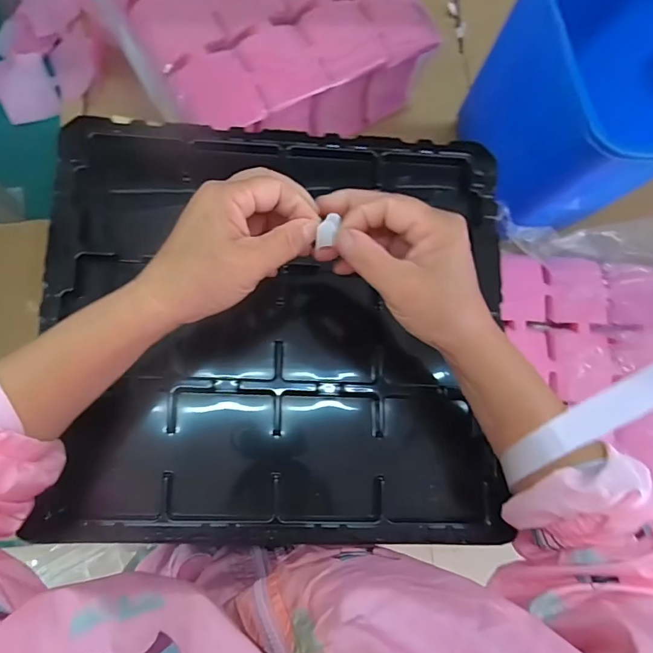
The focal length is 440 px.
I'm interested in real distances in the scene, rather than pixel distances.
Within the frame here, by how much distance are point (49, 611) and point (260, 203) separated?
23.9 centimetres

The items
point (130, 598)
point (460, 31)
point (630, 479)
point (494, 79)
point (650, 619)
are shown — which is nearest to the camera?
point (130, 598)

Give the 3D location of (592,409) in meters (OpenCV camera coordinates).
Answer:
(0.148, 0.050, 0.261)

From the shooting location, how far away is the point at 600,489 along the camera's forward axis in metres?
0.269

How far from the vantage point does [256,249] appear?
0.255 m

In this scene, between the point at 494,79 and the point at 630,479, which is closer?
the point at 630,479

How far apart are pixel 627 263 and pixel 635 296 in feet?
0.142

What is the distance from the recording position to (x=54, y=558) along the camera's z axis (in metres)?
0.574

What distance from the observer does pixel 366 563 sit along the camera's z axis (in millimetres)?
280

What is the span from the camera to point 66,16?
0.644m

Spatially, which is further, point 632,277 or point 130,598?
point 632,277

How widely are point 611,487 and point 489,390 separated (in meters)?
0.088

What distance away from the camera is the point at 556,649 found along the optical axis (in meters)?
0.212

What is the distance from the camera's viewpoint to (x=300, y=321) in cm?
44.6

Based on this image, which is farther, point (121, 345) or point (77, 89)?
point (77, 89)

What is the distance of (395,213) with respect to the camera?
0.888ft

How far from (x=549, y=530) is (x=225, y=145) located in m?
0.383

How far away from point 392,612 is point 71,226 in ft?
1.162

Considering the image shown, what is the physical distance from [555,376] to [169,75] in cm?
59.2

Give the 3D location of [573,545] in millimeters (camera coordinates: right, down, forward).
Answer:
(157, 144, 286)

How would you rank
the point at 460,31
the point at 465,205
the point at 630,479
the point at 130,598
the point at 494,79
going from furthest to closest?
1. the point at 460,31
2. the point at 494,79
3. the point at 465,205
4. the point at 630,479
5. the point at 130,598

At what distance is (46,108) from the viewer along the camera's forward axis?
613mm

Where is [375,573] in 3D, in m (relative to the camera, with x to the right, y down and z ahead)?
(0.028, 0.155, 0.260)
